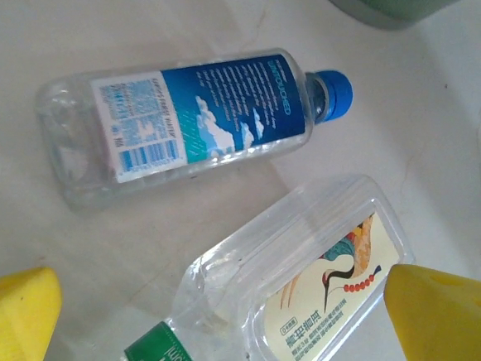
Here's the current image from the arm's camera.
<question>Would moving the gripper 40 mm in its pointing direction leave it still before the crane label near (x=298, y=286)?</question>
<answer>no</answer>
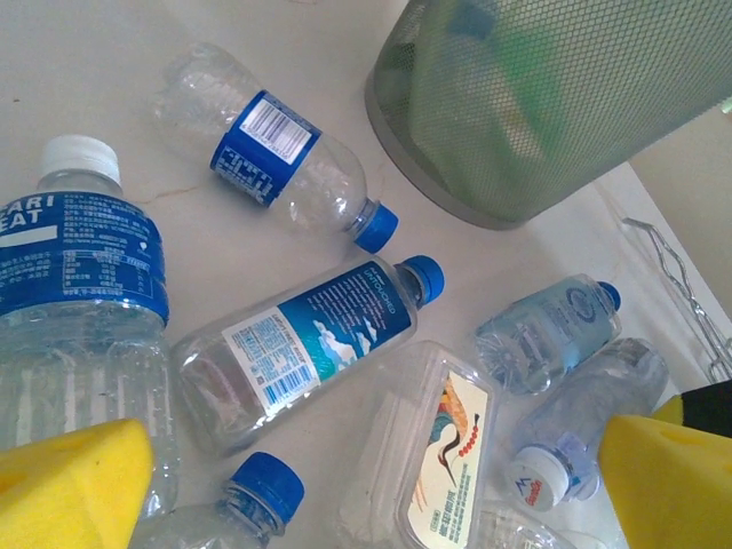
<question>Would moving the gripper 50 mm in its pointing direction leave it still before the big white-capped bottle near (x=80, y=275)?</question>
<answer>yes</answer>
